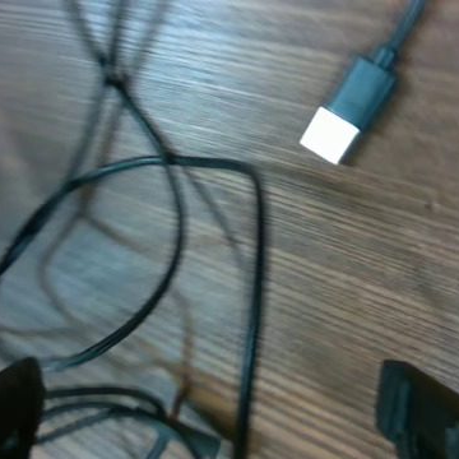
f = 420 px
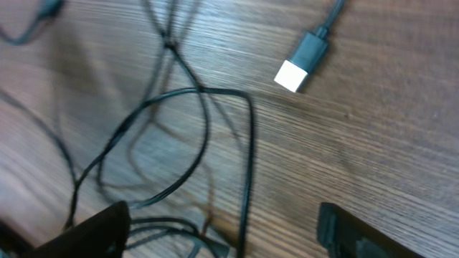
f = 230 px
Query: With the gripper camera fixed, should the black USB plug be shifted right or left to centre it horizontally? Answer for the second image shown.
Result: left
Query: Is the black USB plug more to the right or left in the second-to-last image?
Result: right
